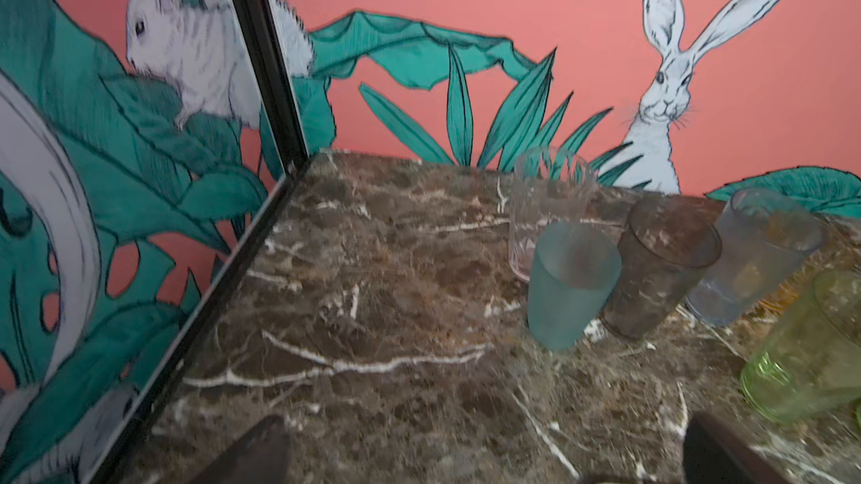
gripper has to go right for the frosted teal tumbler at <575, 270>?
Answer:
yes
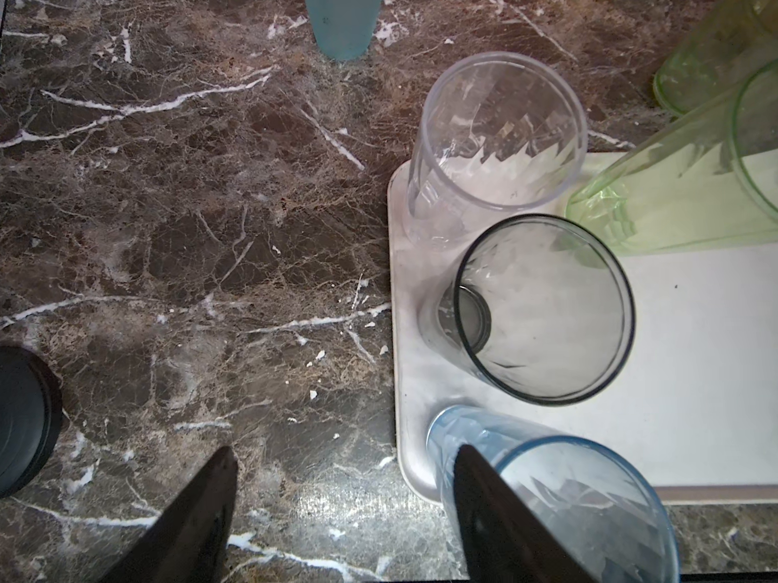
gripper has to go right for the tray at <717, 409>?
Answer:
yes
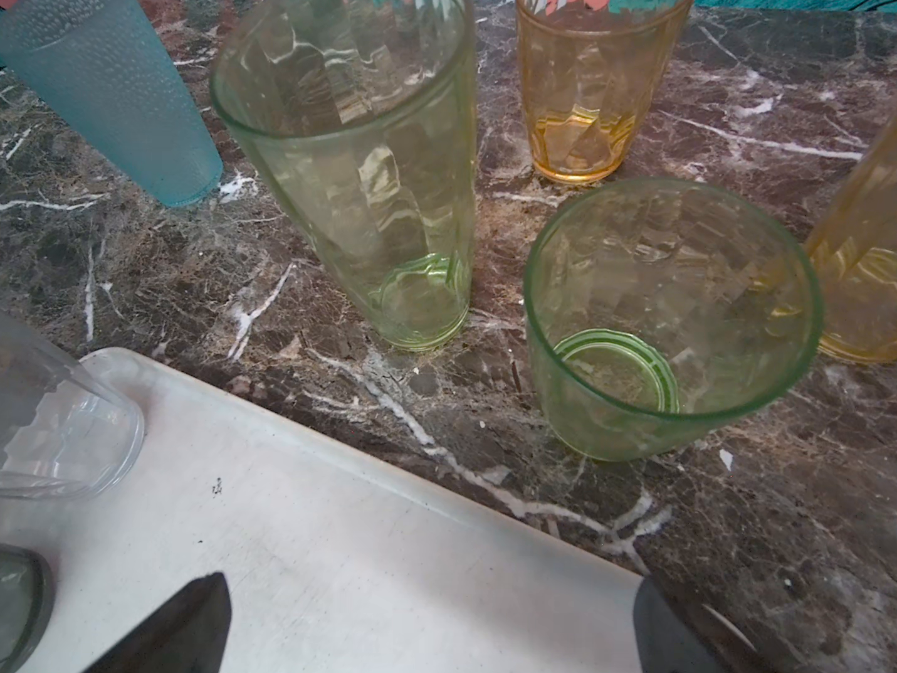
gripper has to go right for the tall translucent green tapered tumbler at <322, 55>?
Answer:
no
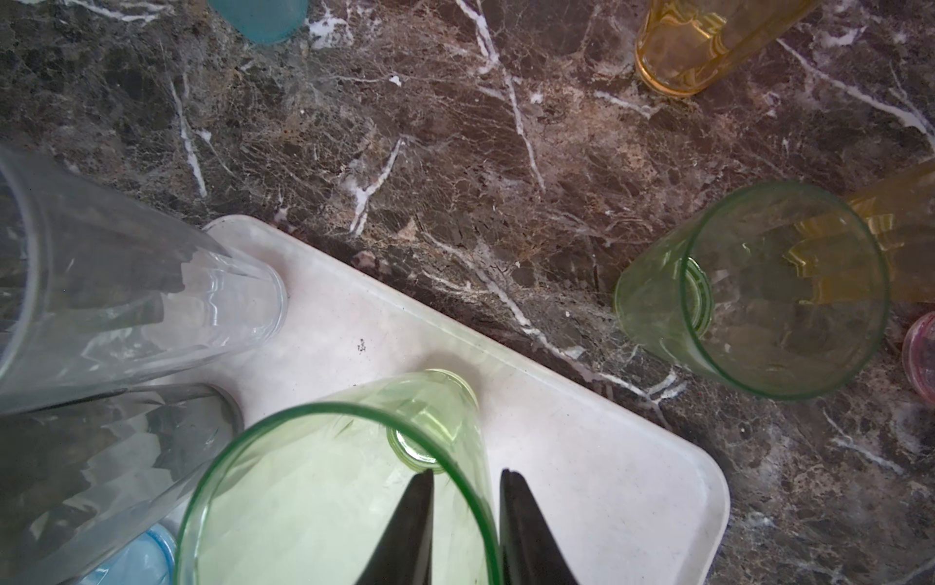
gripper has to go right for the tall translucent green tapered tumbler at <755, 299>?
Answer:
yes
